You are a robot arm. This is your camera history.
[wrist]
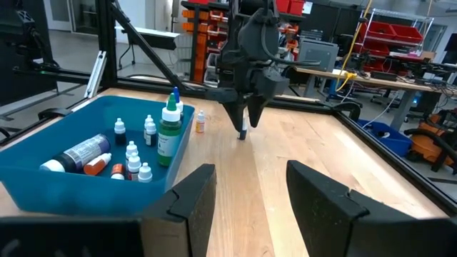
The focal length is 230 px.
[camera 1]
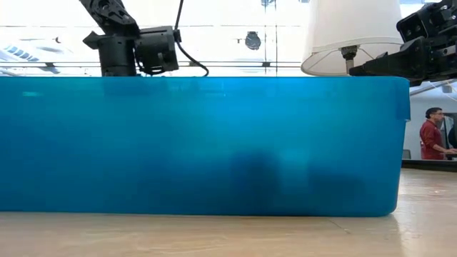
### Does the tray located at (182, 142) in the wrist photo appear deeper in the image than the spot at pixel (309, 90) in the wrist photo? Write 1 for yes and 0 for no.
0

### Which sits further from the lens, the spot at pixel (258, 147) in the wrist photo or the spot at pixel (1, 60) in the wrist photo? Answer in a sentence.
The farther one is the spot at pixel (1, 60) in the wrist photo.

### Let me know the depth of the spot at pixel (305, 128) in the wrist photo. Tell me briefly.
Roughly 62.3 centimetres.

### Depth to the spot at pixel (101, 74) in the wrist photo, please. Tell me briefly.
Estimated at 65.6 centimetres.

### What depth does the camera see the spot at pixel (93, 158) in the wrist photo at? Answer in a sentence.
The depth is 32.5 centimetres.

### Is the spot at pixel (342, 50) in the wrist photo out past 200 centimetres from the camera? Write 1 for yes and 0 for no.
1

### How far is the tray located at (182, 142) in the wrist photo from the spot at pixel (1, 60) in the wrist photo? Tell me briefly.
Looks like 294.3 centimetres.

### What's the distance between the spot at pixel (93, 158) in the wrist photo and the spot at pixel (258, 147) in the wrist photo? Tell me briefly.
Straight line: 29.4 centimetres.

